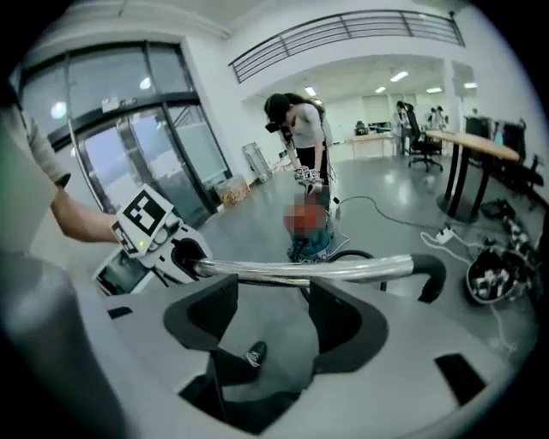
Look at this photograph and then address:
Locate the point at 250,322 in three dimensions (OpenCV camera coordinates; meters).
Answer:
(-0.150, 0.766, 0.756)

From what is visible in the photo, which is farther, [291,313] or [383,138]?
[383,138]

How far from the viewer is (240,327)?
736 mm

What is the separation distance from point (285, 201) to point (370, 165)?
1.98 metres

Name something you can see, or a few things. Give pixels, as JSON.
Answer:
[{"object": "wand", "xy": [301, 270]}]

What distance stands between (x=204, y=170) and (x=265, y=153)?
2.20 meters

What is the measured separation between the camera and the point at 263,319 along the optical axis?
0.76 meters

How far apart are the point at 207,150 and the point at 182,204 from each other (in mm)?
1405

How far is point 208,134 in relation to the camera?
8.733 feet

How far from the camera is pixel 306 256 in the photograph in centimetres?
98.4

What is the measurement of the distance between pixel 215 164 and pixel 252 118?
2.03m

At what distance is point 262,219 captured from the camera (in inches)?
75.68

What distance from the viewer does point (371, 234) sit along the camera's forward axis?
0.99 m

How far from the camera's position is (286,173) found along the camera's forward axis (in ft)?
11.72

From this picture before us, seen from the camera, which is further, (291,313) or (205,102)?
(205,102)

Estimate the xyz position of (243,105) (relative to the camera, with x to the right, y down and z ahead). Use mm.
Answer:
(-821, -3195, 3105)

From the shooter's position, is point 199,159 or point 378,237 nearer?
point 378,237

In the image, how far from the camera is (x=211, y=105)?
2.26 m
